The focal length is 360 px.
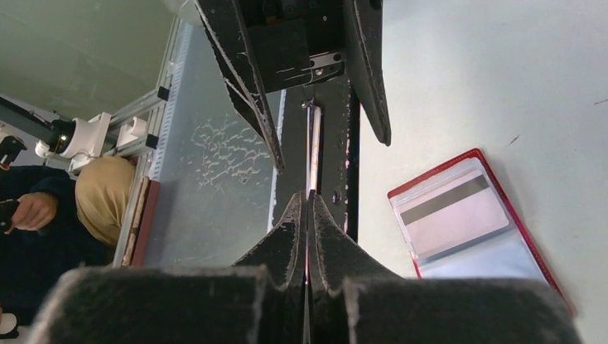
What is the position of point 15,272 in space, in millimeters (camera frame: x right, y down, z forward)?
(-687, 238, 862)

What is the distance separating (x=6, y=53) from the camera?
145.0 centimetres

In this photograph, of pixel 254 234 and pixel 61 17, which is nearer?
pixel 254 234

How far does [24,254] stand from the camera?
0.879 meters

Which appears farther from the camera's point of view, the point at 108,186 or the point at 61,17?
the point at 61,17

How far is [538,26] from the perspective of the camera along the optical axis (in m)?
0.342

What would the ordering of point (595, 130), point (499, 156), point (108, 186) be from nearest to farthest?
point (595, 130)
point (499, 156)
point (108, 186)

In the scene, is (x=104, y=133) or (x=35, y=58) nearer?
(x=104, y=133)

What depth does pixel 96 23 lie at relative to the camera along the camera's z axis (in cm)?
138.6

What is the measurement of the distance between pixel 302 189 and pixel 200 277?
439mm

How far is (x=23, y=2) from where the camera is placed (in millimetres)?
1279

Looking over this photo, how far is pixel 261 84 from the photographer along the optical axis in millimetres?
198

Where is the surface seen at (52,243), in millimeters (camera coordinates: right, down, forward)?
(-632, 179, 907)

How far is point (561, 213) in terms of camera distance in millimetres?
287

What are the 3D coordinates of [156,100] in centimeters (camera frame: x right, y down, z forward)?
(-34.7, -16.9, 84.4)

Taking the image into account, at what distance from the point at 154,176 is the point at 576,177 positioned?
71.6cm

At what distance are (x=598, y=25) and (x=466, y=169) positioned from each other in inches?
6.82

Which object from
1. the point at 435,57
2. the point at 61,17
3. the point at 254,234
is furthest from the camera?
the point at 61,17

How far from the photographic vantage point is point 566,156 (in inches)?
11.63

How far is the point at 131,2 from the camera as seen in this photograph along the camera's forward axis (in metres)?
1.334

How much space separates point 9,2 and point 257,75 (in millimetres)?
1593

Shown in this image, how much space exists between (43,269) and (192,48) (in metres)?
0.660

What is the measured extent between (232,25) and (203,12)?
16mm
